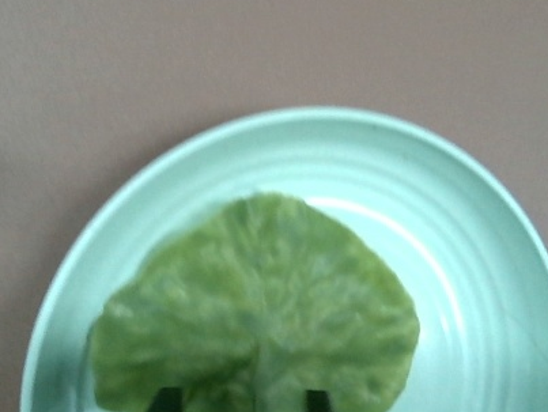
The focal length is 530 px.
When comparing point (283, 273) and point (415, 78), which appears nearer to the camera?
point (283, 273)

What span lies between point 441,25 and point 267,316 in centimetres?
13.7

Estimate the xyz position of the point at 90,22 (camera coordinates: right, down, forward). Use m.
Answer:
(-0.063, -0.063, 0.185)

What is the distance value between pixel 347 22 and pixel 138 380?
0.501 ft

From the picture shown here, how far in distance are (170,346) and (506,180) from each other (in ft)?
0.507

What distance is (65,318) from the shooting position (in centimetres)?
16.2

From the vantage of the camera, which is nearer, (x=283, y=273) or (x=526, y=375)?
(x=283, y=273)

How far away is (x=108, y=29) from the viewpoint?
0.186 metres

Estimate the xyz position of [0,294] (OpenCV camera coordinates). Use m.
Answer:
(-0.092, 0.030, 0.175)

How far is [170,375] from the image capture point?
17.5cm

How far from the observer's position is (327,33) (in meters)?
0.205

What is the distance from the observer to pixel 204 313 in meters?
0.178

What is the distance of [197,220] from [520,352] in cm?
13.8

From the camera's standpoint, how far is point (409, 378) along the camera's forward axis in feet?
0.670

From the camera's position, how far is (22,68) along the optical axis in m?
0.179

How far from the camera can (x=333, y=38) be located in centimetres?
20.6

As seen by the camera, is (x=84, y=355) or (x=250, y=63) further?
(x=250, y=63)

